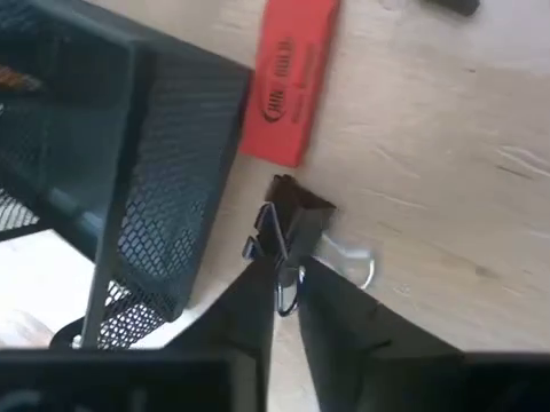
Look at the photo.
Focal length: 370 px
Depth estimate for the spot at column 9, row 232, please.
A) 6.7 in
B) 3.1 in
A
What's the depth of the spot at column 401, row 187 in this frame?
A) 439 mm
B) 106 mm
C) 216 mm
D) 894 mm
B
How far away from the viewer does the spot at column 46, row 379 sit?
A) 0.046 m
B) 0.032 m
B
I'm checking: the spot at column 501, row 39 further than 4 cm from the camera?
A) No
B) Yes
B
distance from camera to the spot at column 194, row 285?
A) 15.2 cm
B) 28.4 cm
A
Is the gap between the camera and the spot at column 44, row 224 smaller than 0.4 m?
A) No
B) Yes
B
